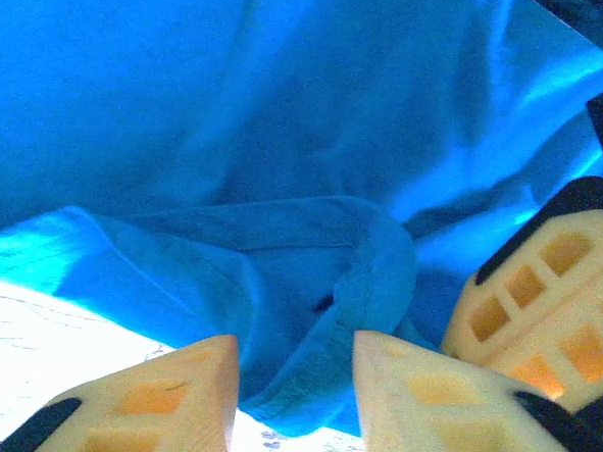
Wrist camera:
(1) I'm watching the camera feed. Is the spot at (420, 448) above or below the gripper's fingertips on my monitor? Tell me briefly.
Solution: In the image, the spot at (420, 448) is below the gripper's fingertips.
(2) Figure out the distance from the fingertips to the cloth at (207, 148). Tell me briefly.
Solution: About 10.6 cm.
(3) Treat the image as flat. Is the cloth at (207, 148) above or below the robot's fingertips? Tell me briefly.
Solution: In the image, the cloth at (207, 148) is above the robot's fingertips.
